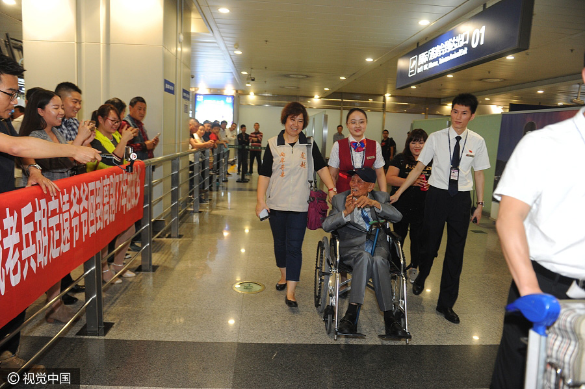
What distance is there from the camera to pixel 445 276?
3.43 metres

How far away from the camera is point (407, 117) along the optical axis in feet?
68.8

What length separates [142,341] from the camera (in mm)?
2816

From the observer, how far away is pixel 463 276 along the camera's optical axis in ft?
15.0

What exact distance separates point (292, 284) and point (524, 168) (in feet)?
8.19

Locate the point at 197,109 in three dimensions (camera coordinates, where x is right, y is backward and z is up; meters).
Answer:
(-4.14, -18.78, 3.71)

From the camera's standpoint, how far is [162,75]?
18.6 ft

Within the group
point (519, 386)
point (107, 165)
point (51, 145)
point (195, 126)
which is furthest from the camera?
point (195, 126)

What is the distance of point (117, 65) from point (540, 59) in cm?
980

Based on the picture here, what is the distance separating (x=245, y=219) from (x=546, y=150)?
5826 mm

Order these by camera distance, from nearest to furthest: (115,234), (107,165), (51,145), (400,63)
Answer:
1. (51,145)
2. (115,234)
3. (107,165)
4. (400,63)

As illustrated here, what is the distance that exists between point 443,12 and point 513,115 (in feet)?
7.65

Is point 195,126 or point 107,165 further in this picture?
point 195,126

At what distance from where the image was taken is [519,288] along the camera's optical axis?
4.06ft

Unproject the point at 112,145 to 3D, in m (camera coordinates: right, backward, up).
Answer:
(-1.59, -3.81, 0.43)

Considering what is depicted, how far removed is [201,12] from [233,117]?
12426mm

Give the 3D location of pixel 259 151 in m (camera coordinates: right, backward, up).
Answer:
(-1.02, -13.38, 1.33)

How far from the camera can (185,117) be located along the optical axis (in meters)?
7.06

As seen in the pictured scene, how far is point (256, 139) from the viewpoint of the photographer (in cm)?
1350

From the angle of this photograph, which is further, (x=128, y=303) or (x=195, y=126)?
(x=195, y=126)

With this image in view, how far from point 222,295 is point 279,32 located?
5954 mm

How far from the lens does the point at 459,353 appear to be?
287cm

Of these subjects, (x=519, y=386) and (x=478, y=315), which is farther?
(x=478, y=315)
